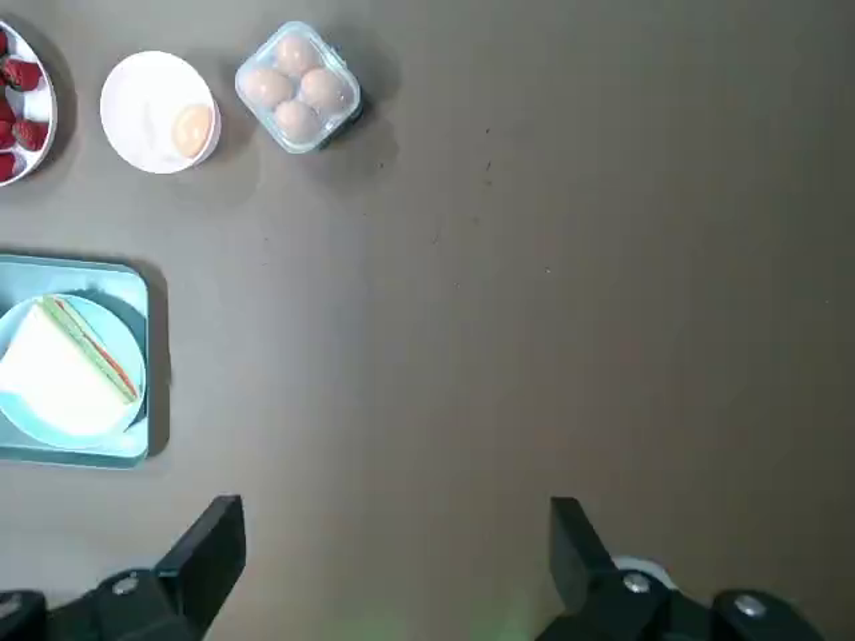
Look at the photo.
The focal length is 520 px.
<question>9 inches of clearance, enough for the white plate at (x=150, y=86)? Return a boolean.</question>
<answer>true</answer>
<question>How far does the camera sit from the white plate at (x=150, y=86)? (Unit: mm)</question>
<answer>547 millimeters from the camera.</answer>
